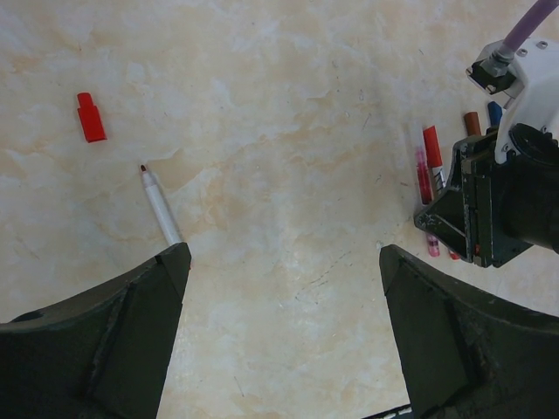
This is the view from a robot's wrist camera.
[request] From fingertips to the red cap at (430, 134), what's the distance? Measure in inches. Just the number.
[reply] 10.3
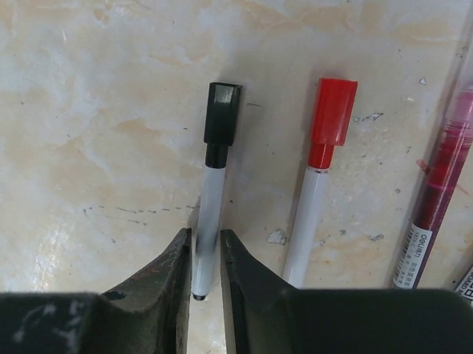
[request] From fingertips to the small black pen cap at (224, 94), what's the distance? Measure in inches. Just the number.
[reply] 2.6
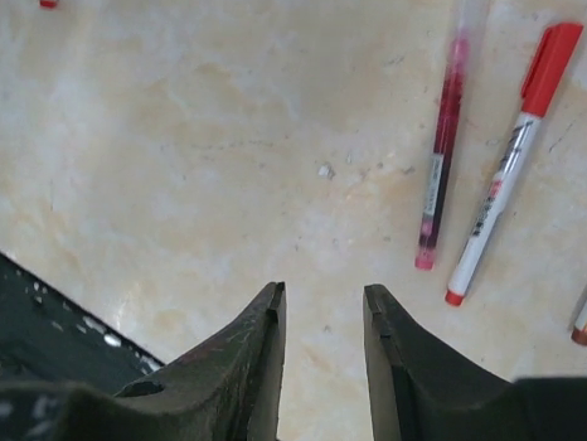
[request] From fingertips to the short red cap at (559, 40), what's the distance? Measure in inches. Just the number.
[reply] 6.0
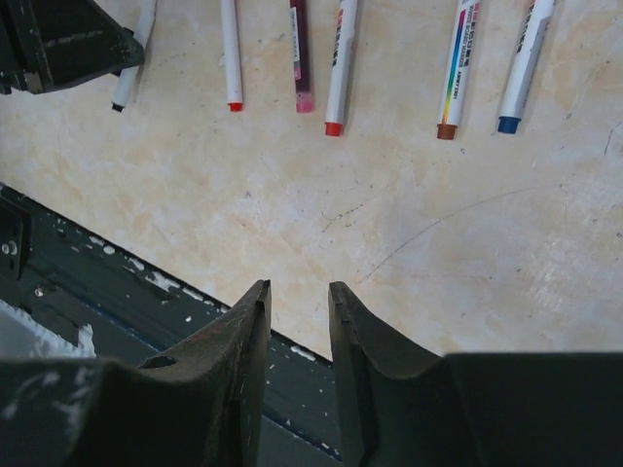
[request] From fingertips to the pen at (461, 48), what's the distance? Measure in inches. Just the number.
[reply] 5.7
